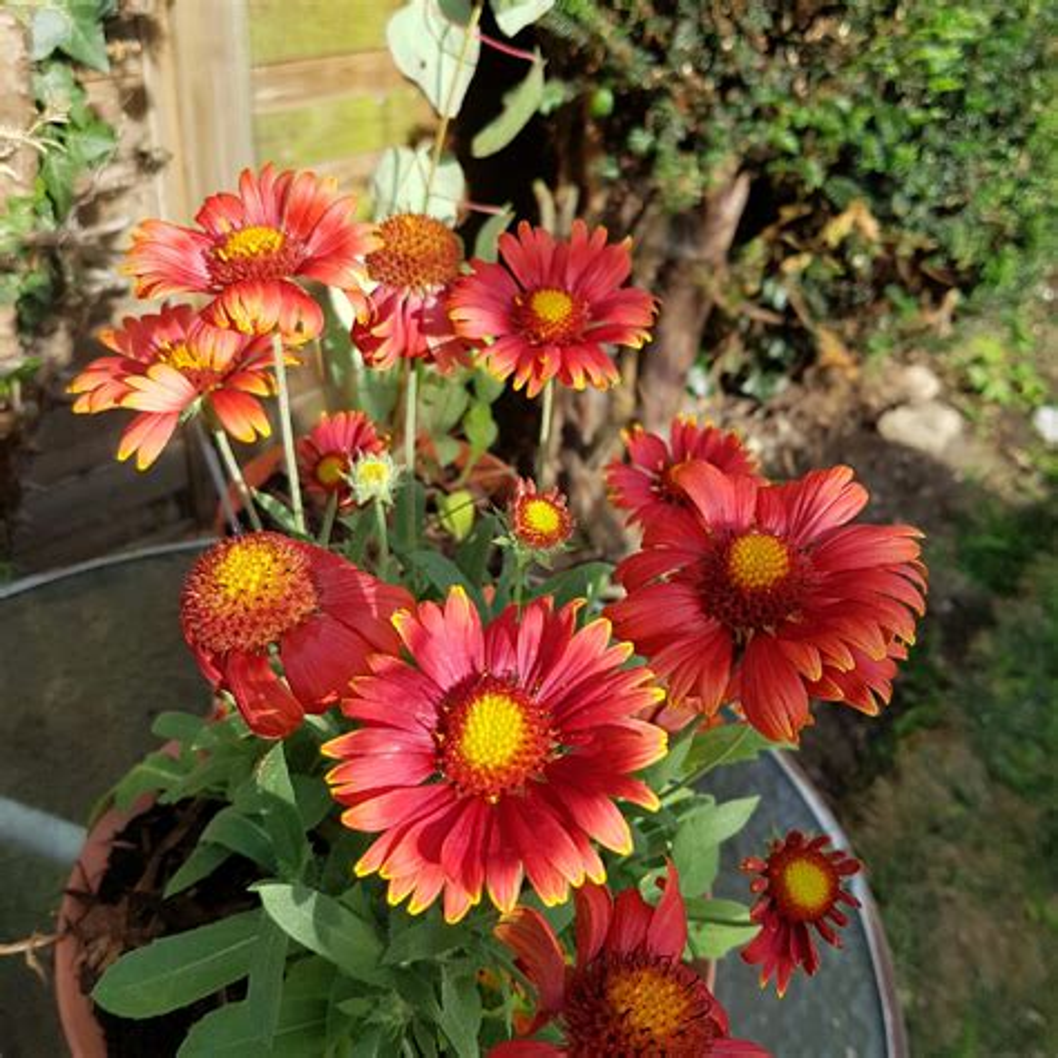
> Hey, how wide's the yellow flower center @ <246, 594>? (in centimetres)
3.3 cm
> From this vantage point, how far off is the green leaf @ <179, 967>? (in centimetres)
42.1 cm
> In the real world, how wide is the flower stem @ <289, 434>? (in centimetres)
0.3 cm
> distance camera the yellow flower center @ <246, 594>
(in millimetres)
387 mm
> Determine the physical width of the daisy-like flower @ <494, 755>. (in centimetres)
8.0 cm
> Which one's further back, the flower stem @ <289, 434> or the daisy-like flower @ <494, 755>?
The flower stem
